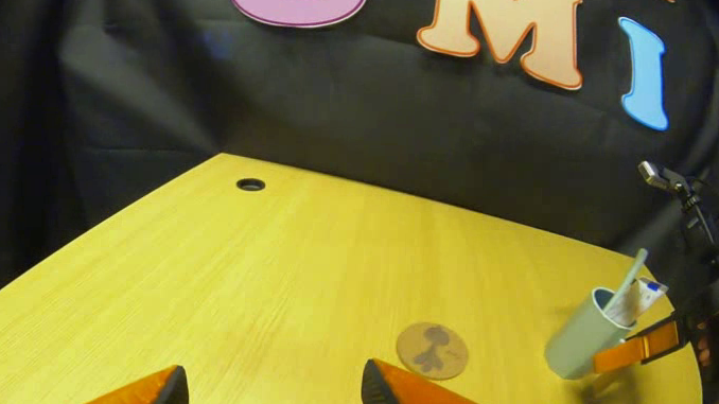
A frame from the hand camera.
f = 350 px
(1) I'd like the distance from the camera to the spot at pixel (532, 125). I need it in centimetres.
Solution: The spot at pixel (532, 125) sits about 58.6 centimetres away.
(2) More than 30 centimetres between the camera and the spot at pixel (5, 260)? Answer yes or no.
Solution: yes
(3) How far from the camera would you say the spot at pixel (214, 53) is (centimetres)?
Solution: The spot at pixel (214, 53) sits about 55.3 centimetres away.
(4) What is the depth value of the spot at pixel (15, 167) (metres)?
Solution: The spot at pixel (15, 167) sits about 0.408 metres away.
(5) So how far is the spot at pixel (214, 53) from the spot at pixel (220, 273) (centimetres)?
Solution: About 48.3 centimetres.
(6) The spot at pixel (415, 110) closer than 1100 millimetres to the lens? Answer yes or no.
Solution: yes
